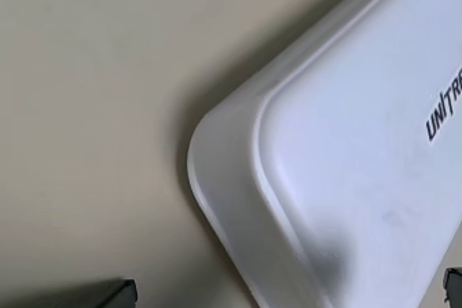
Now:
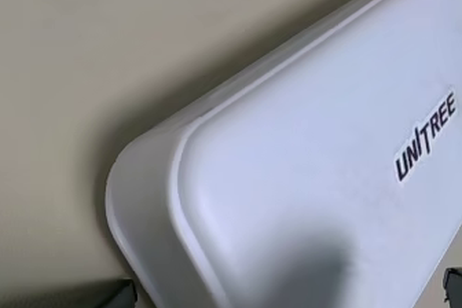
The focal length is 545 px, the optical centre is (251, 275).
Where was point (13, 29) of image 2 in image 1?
out of view
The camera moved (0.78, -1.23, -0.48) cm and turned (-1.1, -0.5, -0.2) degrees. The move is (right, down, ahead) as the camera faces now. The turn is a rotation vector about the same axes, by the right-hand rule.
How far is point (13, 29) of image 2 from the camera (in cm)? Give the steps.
Match in image 1: out of view, so can't triangulate
Estimated depth ≈ 10.9 cm
